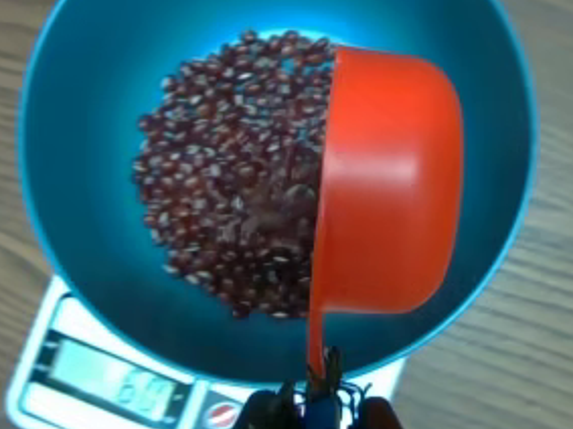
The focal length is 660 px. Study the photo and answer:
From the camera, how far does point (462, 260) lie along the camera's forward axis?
222mm

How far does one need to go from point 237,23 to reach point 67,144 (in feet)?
0.285

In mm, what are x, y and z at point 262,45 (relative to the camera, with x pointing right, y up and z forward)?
(-10, 71, 275)

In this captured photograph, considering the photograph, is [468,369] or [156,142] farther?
[468,369]

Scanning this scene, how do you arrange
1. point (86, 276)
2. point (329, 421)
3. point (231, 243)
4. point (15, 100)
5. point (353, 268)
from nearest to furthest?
point (329, 421), point (353, 268), point (86, 276), point (231, 243), point (15, 100)

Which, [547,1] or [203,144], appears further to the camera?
[547,1]

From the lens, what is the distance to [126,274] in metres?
0.242

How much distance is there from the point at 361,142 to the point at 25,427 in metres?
0.244

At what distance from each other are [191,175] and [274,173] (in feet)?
0.109

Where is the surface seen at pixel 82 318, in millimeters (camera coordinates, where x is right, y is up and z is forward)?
(-86, -44, 290)

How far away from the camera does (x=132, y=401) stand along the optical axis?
28.9 cm

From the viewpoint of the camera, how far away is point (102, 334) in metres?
0.288

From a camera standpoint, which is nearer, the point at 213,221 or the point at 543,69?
the point at 213,221

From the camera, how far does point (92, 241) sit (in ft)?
0.776

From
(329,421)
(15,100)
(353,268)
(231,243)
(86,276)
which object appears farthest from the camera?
(15,100)

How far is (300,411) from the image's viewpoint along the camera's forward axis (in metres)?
0.086

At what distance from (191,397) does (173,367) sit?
3.47 inches

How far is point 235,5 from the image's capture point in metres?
0.267

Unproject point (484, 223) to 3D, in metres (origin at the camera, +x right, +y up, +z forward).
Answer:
(0.068, -0.003, 0.220)

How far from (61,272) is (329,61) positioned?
135 millimetres

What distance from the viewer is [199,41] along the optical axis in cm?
27.3

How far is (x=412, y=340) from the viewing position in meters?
0.202

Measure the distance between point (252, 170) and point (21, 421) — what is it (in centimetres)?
14.7
